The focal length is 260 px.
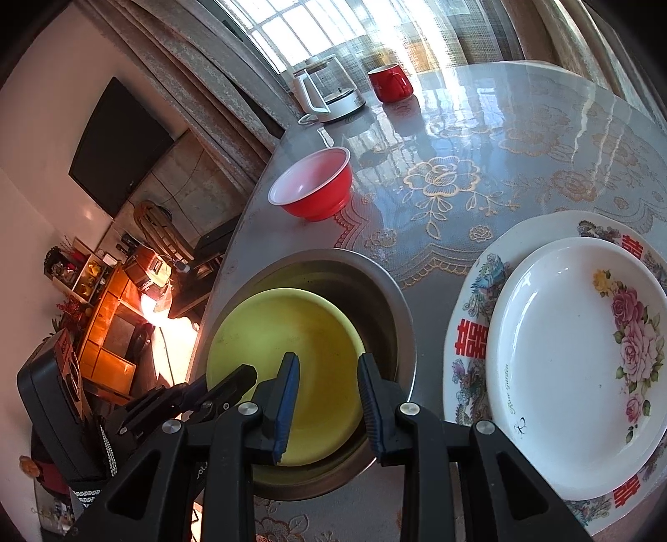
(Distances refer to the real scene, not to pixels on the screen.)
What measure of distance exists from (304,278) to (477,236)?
15.3cm

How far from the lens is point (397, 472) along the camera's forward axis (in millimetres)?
129

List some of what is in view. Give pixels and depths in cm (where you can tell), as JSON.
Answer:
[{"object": "basin", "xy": [392, 300], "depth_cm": 14.0}, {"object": "white flowered plate", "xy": [575, 346]}, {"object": "larger patterned plate", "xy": [471, 317], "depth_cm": 12.6}, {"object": "bowl", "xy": [288, 334], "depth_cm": 17.9}]

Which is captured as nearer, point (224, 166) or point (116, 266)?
point (224, 166)

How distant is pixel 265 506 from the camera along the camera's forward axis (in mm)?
150

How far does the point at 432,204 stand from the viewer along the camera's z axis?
9.35 inches

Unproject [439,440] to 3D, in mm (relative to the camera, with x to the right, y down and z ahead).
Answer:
(32, 44, 60)

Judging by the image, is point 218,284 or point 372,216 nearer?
point 372,216

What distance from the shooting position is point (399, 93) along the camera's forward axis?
0.43 m

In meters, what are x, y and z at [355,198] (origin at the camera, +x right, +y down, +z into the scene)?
(0.034, -0.115, 0.307)

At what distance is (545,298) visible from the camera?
114 mm

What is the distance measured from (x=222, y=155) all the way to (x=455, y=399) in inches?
51.14

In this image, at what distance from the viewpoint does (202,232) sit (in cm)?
157.3

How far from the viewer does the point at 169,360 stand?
5.955ft

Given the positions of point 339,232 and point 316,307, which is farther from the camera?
point 339,232

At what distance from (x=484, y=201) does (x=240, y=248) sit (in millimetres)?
347

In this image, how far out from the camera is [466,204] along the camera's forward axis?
21.5cm

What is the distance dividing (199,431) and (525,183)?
1.039 ft
